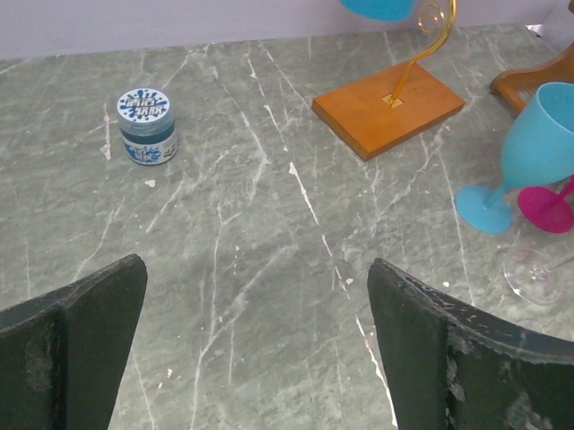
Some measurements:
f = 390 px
side offset the light blue plastic goblet seen at [551, 145] (mm; count left as positive):
-269
axial distance tip to the light blue plastic goblet seen at [551, 145] (mm):
205
